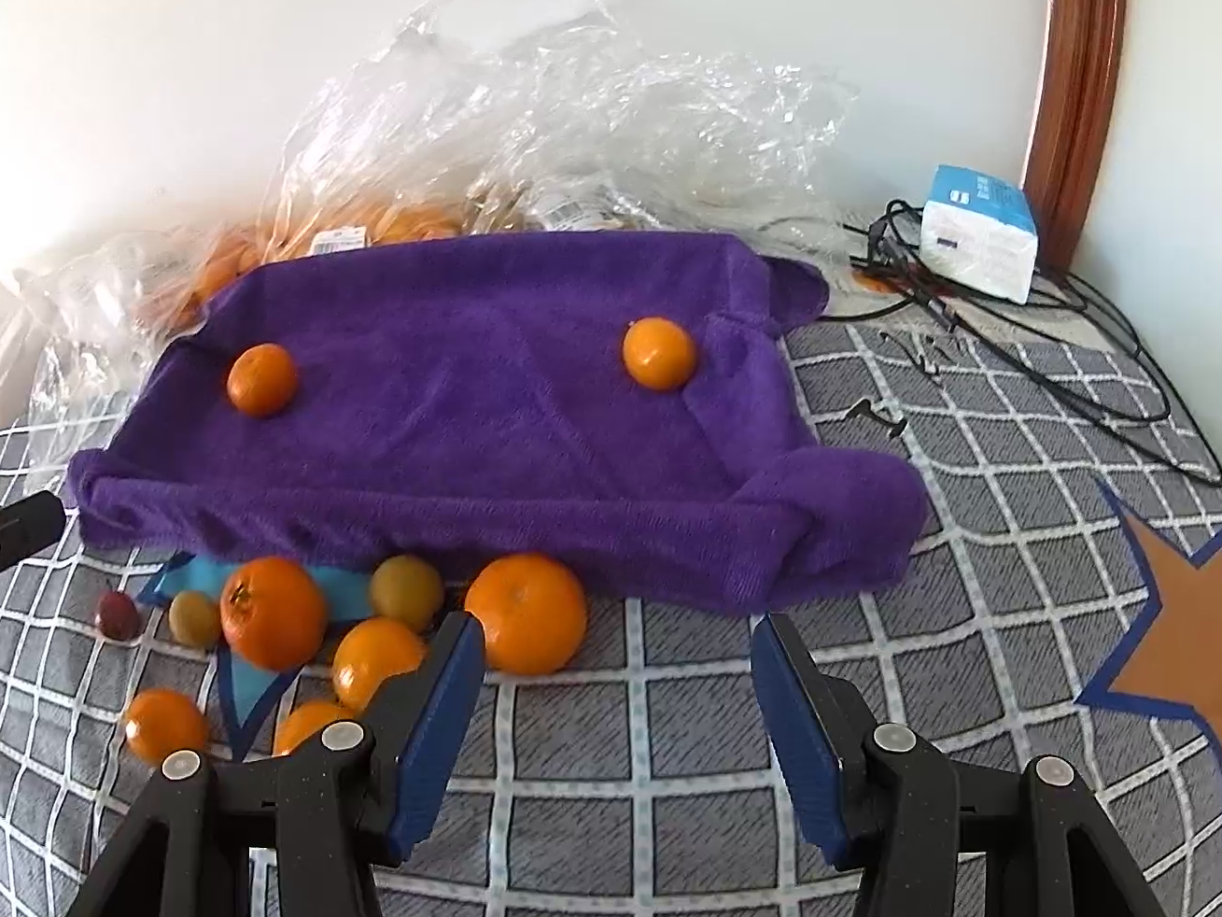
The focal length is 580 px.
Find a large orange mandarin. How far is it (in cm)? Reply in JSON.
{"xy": [526, 602], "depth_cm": 17.1}
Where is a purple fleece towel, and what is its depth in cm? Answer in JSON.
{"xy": [469, 417], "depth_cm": 25.8}
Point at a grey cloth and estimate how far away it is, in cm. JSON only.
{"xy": [614, 885], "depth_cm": 13.5}
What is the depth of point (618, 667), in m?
0.183
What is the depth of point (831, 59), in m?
0.358
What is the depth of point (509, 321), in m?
0.305
